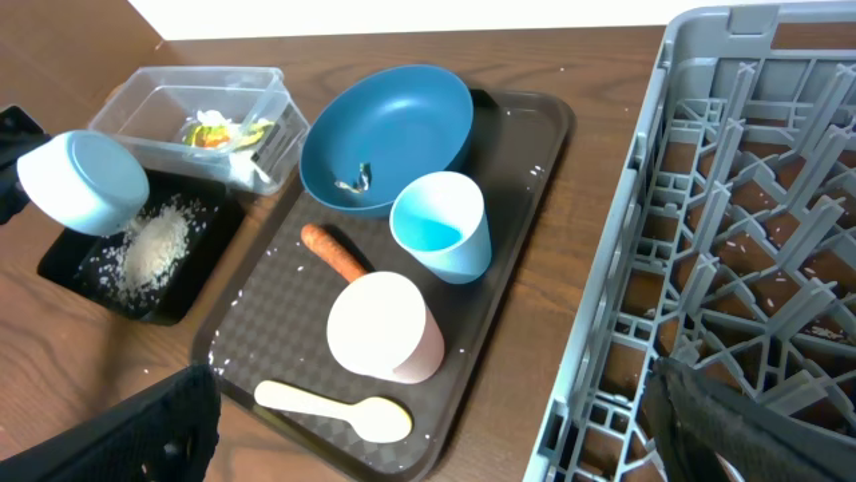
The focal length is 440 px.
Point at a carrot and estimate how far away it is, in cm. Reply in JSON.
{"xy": [318, 241], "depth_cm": 45.0}
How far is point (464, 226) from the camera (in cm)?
38.1
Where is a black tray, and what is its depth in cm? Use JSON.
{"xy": [260, 342], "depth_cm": 44.3}
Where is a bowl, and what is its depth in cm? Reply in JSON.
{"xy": [388, 138], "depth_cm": 52.0}
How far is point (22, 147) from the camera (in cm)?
42.8
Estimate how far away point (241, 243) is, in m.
0.53
